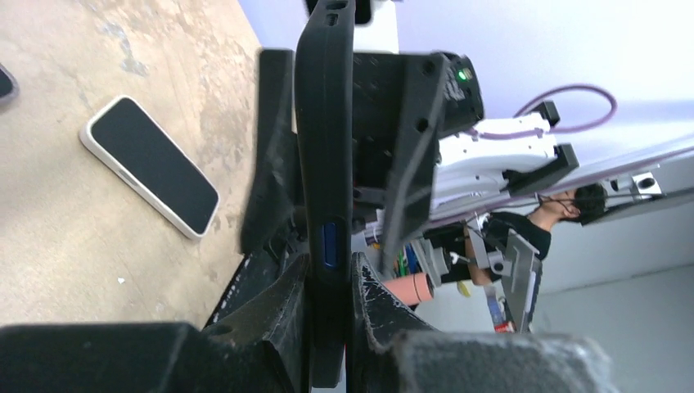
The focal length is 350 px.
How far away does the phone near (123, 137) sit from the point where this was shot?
Its depth is about 32.1 centimetres.
